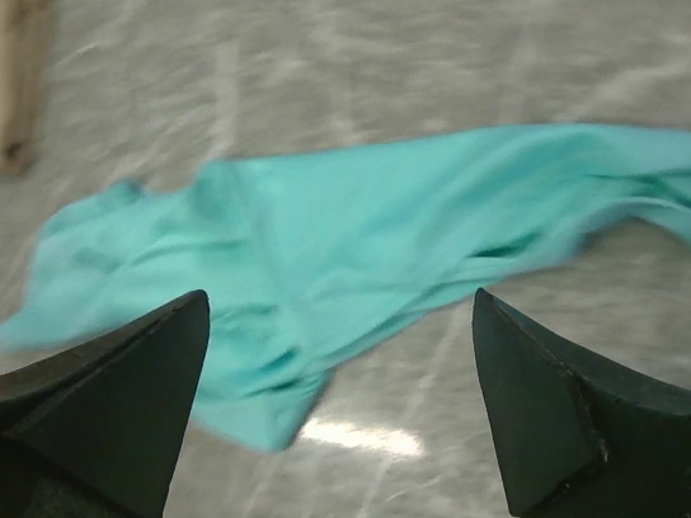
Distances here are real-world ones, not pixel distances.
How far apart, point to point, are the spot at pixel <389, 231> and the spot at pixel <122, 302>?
248 mm.

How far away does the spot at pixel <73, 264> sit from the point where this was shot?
466 mm.

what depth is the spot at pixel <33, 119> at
524 mm.

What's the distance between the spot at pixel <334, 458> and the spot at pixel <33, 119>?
461 mm.

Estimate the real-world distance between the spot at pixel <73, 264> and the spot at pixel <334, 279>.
266 mm.

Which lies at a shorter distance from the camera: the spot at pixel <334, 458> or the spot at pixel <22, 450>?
The spot at pixel <22, 450>.

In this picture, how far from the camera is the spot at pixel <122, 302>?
439 mm.

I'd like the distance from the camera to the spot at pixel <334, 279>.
364 mm.

